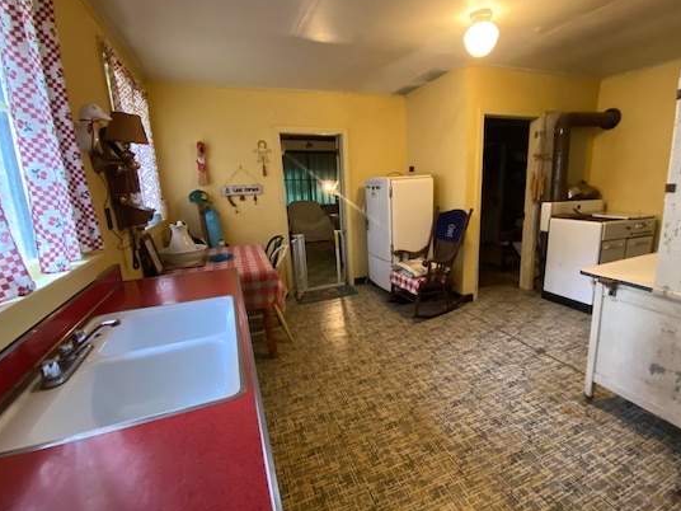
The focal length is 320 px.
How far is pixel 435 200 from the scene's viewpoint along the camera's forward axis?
3.71m

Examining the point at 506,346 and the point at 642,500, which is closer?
the point at 642,500

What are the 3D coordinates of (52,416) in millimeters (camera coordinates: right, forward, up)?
(-739, 875, -415)

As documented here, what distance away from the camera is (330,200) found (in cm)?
803

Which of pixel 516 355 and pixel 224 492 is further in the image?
pixel 516 355

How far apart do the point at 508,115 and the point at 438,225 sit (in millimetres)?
1330

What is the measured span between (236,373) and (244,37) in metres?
2.44

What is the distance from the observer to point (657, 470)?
139 cm

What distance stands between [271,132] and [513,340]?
3.24 m

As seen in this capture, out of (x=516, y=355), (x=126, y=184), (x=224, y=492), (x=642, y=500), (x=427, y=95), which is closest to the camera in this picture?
(x=224, y=492)

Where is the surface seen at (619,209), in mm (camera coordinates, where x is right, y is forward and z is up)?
(3278, 3525, 543)

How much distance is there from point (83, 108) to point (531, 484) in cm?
268

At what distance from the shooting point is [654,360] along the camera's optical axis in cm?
148

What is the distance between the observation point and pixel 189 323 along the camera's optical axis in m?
1.48

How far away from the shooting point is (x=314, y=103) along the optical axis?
12.2ft

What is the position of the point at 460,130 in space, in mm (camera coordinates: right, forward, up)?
(1230, 3138, 1271)

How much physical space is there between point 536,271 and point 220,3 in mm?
3844

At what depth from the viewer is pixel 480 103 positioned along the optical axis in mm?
3042

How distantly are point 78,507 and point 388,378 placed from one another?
6.16ft

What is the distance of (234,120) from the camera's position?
139 inches

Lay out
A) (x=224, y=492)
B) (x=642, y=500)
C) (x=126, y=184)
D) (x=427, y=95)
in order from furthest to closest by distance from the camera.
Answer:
(x=427, y=95)
(x=126, y=184)
(x=642, y=500)
(x=224, y=492)

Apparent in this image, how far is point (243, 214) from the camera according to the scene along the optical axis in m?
3.75
